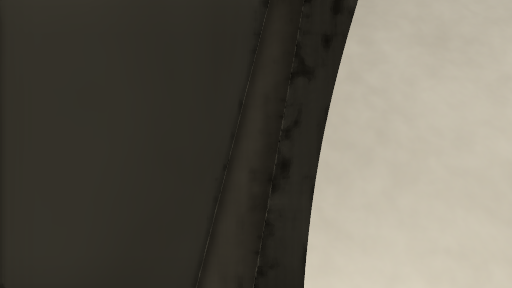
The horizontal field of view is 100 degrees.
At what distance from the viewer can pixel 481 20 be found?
1.873ft

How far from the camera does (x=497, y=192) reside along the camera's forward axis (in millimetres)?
417

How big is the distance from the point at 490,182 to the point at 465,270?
0.182 m

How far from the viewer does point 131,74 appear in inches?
5.24

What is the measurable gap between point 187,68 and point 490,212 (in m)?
0.581

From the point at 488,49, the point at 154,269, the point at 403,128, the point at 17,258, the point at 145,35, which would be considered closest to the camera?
the point at 17,258

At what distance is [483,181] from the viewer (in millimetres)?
425

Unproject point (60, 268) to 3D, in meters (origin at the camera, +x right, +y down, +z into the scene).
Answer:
(-0.099, 0.063, 0.108)

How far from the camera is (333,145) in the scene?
461mm

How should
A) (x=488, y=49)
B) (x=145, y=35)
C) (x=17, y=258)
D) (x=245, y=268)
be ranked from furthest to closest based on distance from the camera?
(x=488, y=49) > (x=245, y=268) > (x=145, y=35) > (x=17, y=258)

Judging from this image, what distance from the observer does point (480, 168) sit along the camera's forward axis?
17.09 inches

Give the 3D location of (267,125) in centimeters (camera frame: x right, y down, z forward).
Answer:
(2.6, -4.2, 48.2)

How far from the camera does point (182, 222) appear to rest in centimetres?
26.1

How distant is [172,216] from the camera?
229 mm

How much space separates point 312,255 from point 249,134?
0.873 ft

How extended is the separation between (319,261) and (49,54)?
0.434 m

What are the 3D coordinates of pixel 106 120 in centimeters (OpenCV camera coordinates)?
(-8.4, -1.3, 12.0)

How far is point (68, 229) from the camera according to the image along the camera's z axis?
109mm

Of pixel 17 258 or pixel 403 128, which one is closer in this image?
pixel 17 258

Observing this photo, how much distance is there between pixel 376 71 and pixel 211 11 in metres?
0.449

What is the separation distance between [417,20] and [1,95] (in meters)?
0.791

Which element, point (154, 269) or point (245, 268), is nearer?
point (154, 269)

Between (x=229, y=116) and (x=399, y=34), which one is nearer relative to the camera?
(x=229, y=116)
